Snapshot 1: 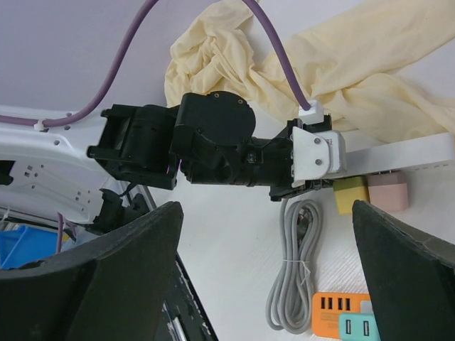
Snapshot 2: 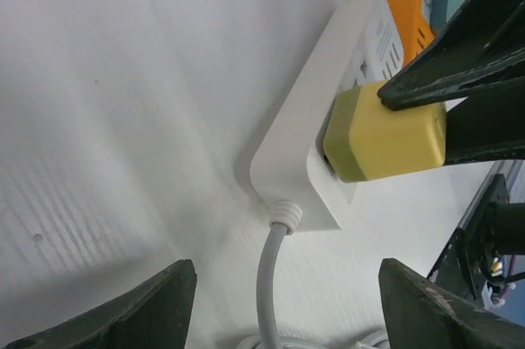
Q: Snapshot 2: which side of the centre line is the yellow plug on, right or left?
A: Right
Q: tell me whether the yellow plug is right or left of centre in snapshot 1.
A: Right
